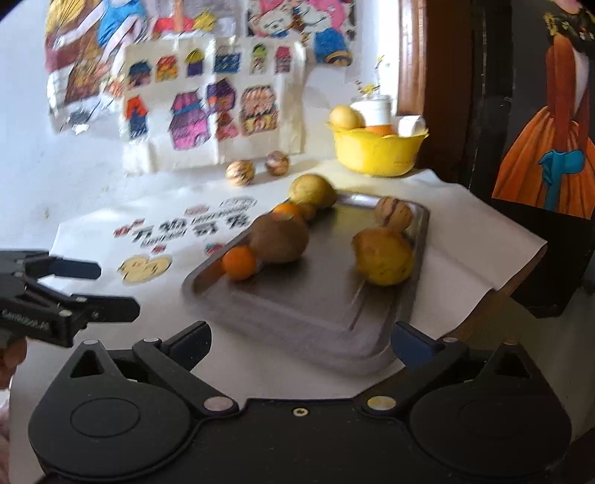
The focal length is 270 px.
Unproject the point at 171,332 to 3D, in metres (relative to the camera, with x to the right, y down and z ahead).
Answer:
(-0.112, 0.065, 0.217)

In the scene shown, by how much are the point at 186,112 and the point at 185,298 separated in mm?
370

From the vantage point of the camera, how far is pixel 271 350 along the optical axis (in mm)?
205

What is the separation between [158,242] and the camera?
33.9 cm

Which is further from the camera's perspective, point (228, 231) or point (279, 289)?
point (228, 231)

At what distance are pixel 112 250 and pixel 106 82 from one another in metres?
0.309

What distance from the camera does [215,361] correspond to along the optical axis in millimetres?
195

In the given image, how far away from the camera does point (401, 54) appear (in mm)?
484

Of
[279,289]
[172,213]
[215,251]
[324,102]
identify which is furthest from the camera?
[324,102]

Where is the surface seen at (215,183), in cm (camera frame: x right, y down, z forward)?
(-16.8, -14.5, 51.6)

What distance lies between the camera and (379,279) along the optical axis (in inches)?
9.52

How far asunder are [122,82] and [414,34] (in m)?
0.594

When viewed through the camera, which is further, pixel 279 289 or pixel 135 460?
pixel 279 289

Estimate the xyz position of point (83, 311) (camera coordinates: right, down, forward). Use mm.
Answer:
(-129, 32, 125)

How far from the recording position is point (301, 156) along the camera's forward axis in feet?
1.982

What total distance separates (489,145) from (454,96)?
19.3 centimetres

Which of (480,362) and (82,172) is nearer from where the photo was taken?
(480,362)

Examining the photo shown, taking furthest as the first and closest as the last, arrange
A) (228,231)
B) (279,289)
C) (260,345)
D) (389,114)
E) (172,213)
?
(389,114) → (172,213) → (228,231) → (279,289) → (260,345)

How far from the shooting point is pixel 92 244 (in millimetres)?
338

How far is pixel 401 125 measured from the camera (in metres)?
0.499

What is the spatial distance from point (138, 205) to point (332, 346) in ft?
1.416

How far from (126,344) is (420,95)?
2.211ft

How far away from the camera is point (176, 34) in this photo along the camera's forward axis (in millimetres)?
340
